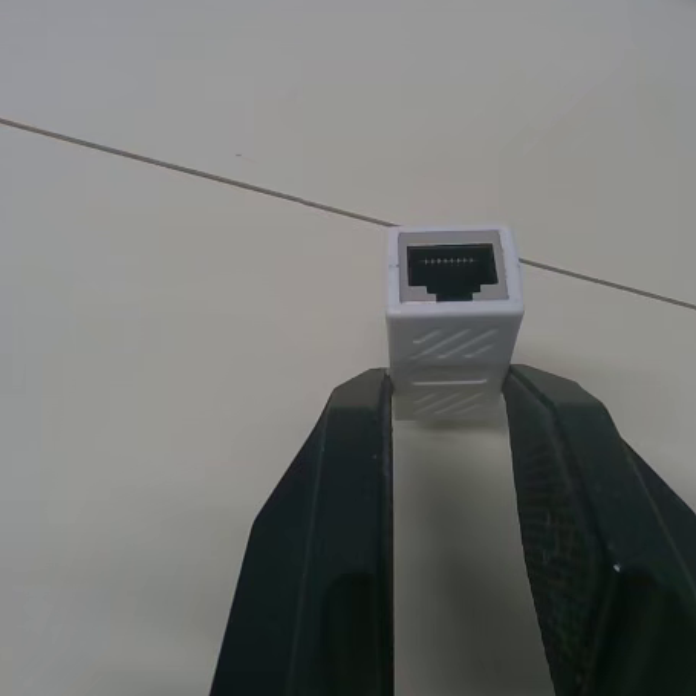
how wide would u say the white coupler is
Answer: I'd estimate 0.020 m.
